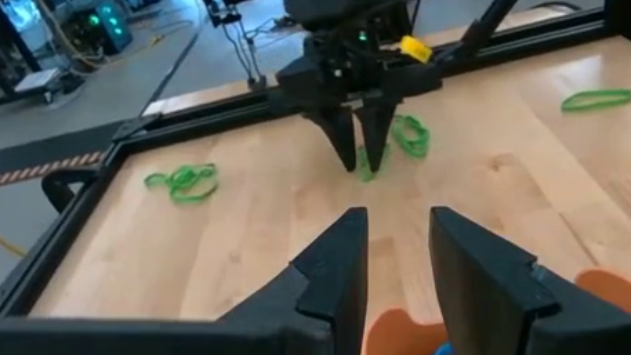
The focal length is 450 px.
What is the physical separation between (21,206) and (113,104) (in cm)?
114.2

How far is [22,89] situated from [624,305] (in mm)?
4398

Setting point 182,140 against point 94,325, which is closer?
point 94,325

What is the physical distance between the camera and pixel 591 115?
446mm

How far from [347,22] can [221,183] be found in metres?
0.260

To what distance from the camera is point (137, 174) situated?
619 mm

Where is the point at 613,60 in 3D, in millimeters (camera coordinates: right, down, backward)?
(377, -148, -521)

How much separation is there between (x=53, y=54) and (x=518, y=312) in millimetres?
4832

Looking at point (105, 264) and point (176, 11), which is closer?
point (105, 264)

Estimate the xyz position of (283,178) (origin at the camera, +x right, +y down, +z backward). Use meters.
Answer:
(-0.034, 0.001, -0.513)

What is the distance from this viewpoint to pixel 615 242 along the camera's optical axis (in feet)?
1.039

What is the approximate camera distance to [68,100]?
3808mm

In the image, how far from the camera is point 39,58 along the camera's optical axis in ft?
13.332

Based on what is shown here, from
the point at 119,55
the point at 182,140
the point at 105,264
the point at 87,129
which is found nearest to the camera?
the point at 105,264

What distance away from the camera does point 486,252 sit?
0.255ft

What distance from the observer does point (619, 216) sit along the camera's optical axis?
13.18 inches

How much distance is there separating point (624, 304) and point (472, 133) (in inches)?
11.06

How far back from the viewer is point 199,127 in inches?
25.81

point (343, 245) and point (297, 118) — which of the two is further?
point (297, 118)

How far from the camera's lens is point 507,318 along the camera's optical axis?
2.54 inches

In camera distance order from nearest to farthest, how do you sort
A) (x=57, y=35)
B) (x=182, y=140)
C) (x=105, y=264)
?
(x=105, y=264), (x=182, y=140), (x=57, y=35)

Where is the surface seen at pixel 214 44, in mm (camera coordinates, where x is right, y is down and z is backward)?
(-883, -1178, -4015)

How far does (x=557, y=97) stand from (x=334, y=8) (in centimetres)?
30.1
